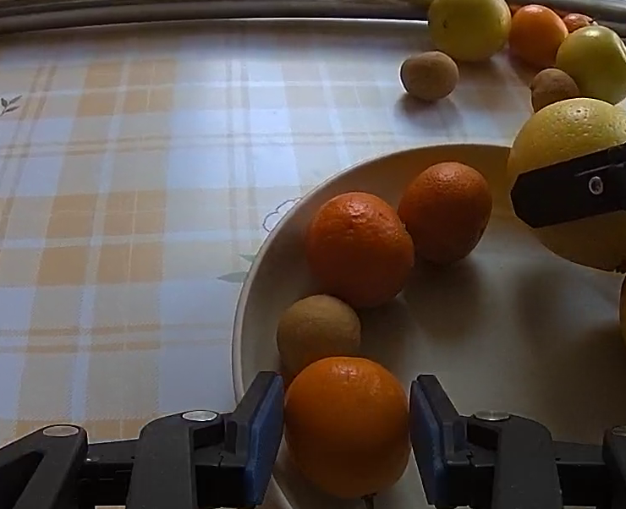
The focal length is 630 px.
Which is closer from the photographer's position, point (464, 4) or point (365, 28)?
point (464, 4)

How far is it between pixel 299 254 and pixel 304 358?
0.040 metres

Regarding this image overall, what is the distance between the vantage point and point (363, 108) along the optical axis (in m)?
0.311

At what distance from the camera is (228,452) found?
10.4cm

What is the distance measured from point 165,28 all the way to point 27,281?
0.627ft

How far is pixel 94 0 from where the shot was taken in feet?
1.089

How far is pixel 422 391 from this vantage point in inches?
5.23

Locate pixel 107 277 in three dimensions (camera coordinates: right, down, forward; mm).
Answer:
(-78, 9, 230)

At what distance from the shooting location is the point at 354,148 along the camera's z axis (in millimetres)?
289

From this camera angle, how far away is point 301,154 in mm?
284

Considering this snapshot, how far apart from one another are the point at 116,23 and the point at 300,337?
0.250 m

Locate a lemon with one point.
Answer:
[577, 141]

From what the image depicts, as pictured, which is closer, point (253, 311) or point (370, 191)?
point (253, 311)

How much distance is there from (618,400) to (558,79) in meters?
0.178

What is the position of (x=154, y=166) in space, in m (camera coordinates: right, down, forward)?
(-0.070, -0.039, 0.272)

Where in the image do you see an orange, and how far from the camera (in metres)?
(347, 426), 0.140 metres

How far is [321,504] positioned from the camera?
166 millimetres

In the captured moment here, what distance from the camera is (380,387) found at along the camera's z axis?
0.476ft

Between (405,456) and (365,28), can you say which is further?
(365,28)
